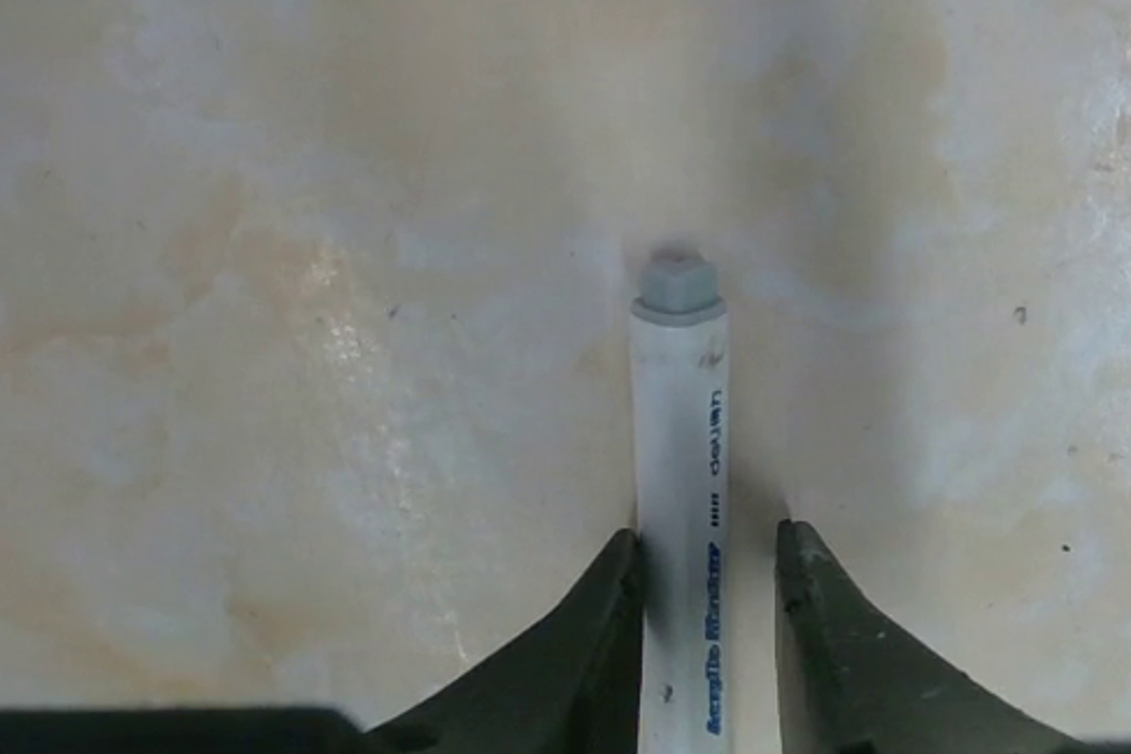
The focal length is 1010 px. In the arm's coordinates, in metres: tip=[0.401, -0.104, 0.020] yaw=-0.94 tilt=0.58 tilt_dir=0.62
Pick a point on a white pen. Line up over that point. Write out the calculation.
White pen: at (676, 310)
Where the gripper would land: (716, 547)
Offset right in the image ≈ -0.005 m
Offset up in the image ≈ 0.035 m
Image right, in the arm's axes = (cos(yaw), sin(yaw)) = (cos(-0.94), sin(-0.94)) = (0.590, -0.808)
Image up, in the arm's axes = (-sin(yaw), cos(yaw)) = (0.808, 0.590)
Move = offset right × image right + offset up × image up = -0.005 × (0.590, -0.808) + 0.035 × (0.808, 0.590) = (0.025, 0.025) m
New position = tip + move = (0.401, -0.104) + (0.025, 0.025) = (0.426, -0.079) m
Distance to move = √(0.025² + 0.025²) = 0.035 m
Lined up before the move (within 0.02 m)? 0.035 ≥ 0.02, so no
